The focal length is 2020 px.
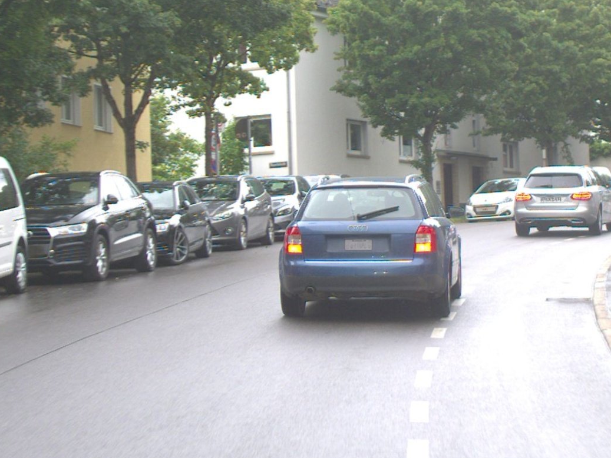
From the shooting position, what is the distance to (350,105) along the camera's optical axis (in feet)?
223

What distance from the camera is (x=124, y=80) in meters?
42.2

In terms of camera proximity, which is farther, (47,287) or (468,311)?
(47,287)

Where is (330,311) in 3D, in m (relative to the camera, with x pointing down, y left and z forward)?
(0.85, -0.26, 21.01)

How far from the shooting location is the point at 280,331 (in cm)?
1883

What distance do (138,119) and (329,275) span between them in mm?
23400

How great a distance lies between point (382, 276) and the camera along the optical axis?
1936 centimetres

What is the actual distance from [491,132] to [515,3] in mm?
14284

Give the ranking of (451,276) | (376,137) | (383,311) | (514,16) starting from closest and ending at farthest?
(451,276) → (383,311) → (514,16) → (376,137)

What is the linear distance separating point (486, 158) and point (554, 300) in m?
54.1

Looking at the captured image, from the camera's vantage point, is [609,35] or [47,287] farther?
[609,35]

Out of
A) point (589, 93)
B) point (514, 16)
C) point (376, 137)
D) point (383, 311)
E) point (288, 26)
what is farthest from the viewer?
point (589, 93)

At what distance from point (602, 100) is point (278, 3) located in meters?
38.3

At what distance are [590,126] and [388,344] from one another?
58.2 m

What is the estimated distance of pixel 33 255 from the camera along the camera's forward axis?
2595 cm

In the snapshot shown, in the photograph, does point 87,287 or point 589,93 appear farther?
point 589,93

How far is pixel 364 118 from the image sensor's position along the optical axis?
6884 cm

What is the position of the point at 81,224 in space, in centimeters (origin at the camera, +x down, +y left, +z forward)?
(-6, 316, 2836)

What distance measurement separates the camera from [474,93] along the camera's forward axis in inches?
2663

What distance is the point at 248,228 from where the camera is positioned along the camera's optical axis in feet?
128

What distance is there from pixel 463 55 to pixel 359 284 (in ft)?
145

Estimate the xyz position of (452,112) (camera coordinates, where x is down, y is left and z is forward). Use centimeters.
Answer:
(-380, -482, 6623)

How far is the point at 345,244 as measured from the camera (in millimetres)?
19214
